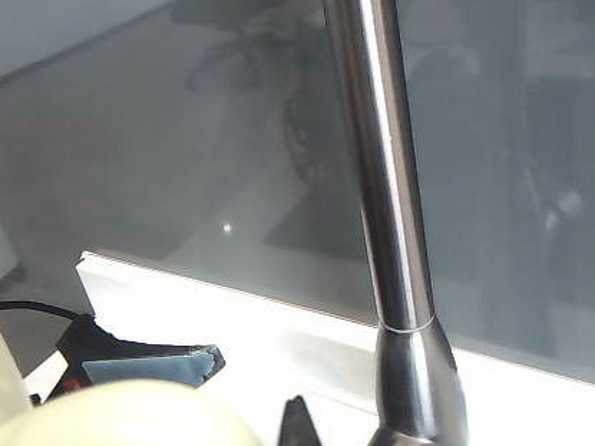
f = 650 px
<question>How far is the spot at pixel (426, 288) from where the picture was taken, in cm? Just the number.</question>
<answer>27.0</answer>
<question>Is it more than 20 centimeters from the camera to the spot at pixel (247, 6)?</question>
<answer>yep</answer>
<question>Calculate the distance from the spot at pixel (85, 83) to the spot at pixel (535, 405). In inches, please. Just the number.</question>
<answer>13.3</answer>
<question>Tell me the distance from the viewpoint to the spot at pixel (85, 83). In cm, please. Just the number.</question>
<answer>43.6</answer>
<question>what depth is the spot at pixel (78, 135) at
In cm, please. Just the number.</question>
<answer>47.4</answer>
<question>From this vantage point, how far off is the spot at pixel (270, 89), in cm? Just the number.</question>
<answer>35.2</answer>
